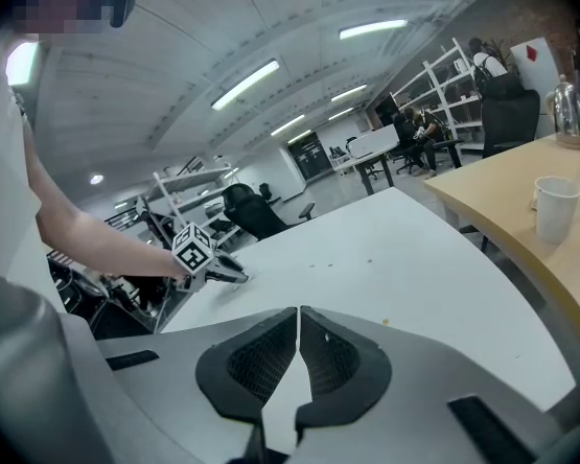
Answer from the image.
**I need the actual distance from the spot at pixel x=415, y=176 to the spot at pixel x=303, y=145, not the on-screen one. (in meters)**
Approx. 3.714 meters

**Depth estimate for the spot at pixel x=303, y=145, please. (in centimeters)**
Approx. 492.1 centimeters

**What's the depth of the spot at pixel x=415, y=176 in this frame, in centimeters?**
Approx. 228.1 centimeters

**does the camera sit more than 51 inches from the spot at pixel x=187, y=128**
Yes

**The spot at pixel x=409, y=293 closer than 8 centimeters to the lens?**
No

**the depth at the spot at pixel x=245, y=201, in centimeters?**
Approx. 112.6 centimeters

